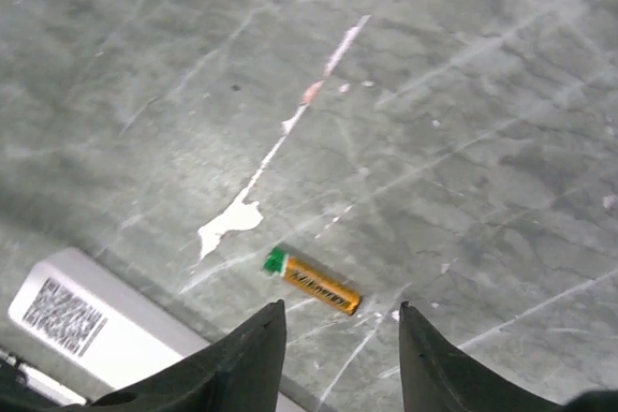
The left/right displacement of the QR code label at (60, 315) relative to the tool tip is 5 in to the left.
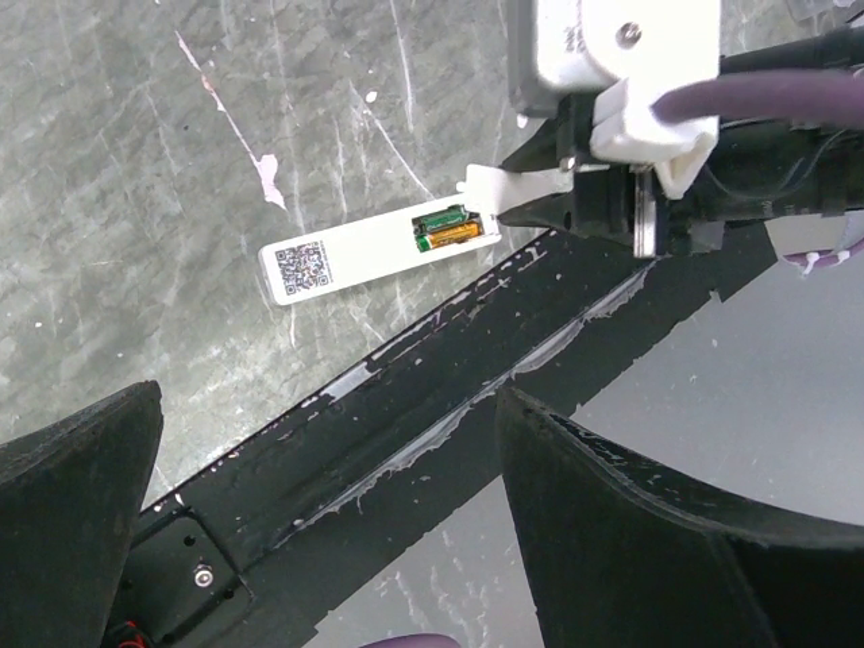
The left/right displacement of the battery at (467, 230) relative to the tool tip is 3 in to the right.
